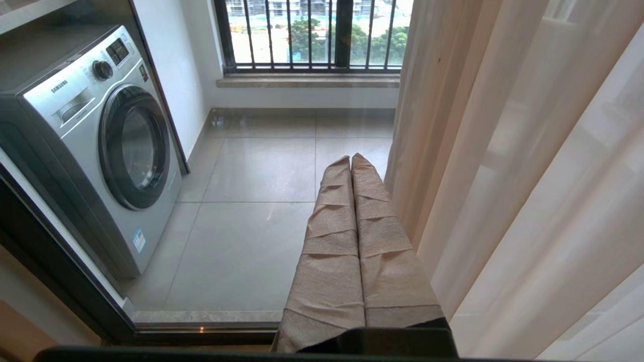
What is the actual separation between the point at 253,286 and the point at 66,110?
0.858 m

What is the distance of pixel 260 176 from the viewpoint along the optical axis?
1.733 meters

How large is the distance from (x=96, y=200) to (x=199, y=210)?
575 mm

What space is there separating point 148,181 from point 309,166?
80.9 centimetres

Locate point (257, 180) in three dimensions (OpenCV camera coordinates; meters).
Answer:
(-0.364, -0.018, 1.709)

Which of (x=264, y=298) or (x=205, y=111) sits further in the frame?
(x=205, y=111)

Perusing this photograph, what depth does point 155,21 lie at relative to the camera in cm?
139.5

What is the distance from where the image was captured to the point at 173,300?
4.088 ft

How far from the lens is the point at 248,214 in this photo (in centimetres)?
155.2

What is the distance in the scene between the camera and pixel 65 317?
901 mm

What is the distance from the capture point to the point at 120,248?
114.8 cm

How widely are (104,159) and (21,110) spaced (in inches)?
9.91

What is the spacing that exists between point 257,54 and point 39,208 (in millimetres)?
1567

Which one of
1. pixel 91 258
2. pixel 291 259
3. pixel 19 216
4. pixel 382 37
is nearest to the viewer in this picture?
pixel 19 216

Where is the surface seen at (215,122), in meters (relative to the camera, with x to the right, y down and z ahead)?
(-0.709, -0.392, 2.049)

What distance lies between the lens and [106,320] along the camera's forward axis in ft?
3.227

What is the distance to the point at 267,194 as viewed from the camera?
164.2 centimetres

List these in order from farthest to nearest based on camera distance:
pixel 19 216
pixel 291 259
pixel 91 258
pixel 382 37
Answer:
pixel 382 37 → pixel 291 259 → pixel 91 258 → pixel 19 216

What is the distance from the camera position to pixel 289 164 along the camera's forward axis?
1799 mm

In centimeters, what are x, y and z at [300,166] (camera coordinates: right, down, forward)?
(-14.3, -10.0, 179.4)

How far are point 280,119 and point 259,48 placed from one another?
450 millimetres

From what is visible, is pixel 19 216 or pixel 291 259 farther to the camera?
pixel 291 259

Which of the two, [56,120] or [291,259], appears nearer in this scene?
[56,120]
